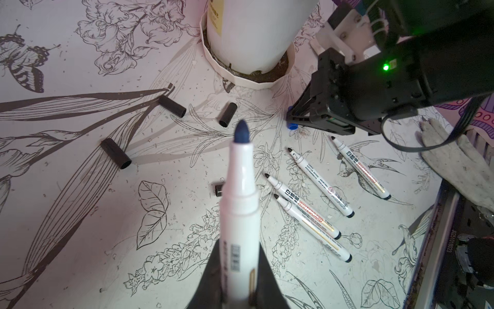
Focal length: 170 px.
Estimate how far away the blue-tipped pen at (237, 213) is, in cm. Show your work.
Real span ≈ 1.3 cm
Edge pixels: (220, 213), (259, 214)
Span in the image = √((259 − 220)² + (214 − 213)²) = 39 px
Distance from the camera = focal length × real span / span in the image = 170 × 1.3 / 39 = 5.7 cm
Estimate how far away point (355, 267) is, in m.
0.238
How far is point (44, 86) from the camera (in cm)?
20.2
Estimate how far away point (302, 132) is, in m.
0.282
